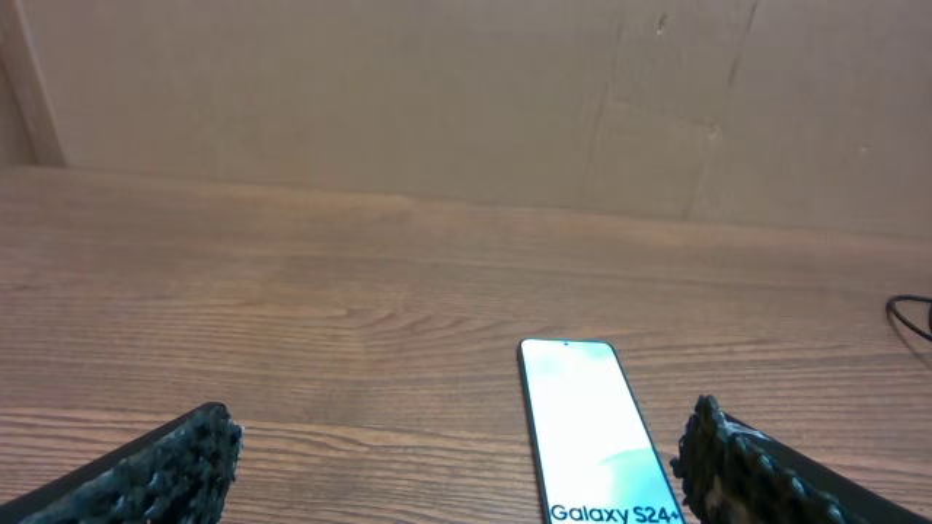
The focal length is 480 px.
The side of the gripper that the phone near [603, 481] is on is the right.
The along-axis distance from the fingertips to the phone works out to 11.7 centimetres.
